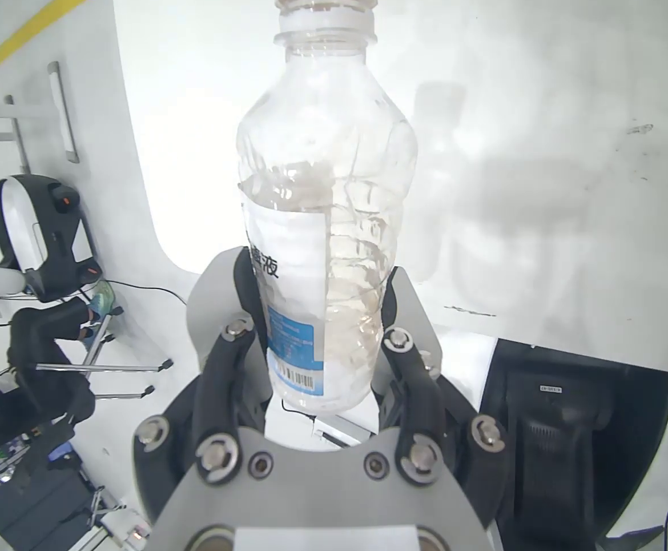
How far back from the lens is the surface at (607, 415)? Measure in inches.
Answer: 21.3 inches
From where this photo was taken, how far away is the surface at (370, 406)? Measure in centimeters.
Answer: 111.5 centimeters
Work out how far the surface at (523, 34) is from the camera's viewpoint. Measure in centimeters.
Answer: 14.5 centimeters
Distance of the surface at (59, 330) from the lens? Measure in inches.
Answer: 52.4 inches
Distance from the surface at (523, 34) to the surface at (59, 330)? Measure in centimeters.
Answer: 202.4 centimeters
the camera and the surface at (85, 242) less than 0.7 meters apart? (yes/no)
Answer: No
